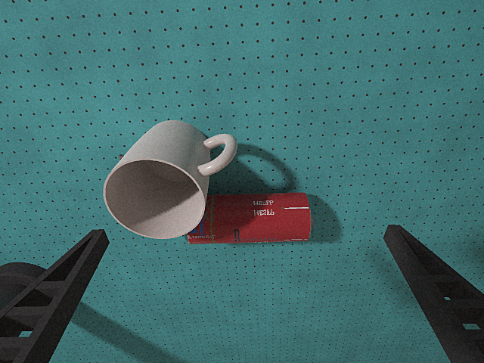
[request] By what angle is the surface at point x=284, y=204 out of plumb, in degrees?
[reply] 21 degrees.
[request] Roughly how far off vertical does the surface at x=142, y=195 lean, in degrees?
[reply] 2 degrees.
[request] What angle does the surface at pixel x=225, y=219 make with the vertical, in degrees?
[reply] 52 degrees.
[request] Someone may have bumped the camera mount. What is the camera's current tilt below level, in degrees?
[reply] 58 degrees.
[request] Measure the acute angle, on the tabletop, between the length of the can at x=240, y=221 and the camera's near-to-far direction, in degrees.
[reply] 89 degrees.
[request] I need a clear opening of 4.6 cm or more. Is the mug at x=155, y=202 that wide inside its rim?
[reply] Yes.
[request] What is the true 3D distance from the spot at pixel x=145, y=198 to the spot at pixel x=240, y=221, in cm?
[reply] 9.4 cm.
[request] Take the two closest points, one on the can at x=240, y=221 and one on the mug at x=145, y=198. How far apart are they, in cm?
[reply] 0.8 cm.
